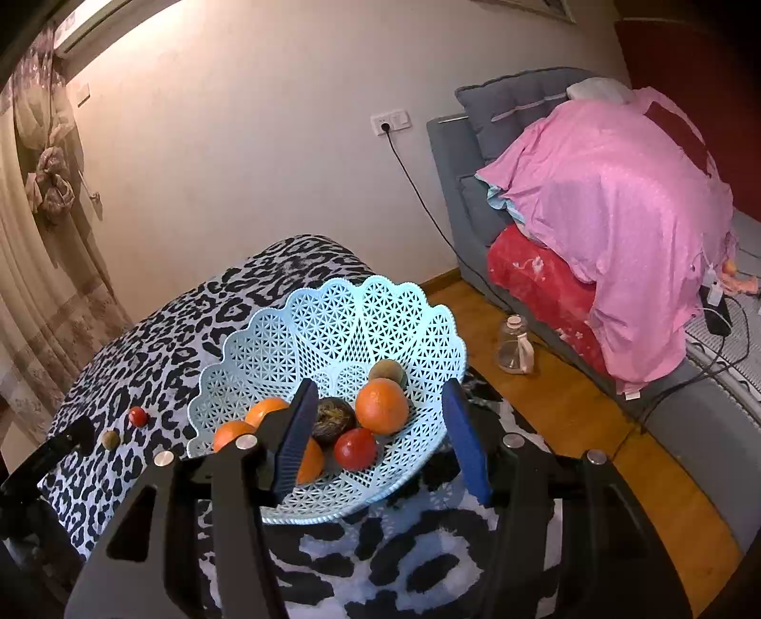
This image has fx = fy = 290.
How much is the distance from the leopard cloth at pixel <413, 555> to the orange fruit at pixel <381, 407>?
3.8 inches
To grasp the orange fruit at pixel <381, 407>, what opening width is needed?
1.4 inches
Please report the distance between the lens and the leopard cloth at pixel <413, 555>.
4.7 inches
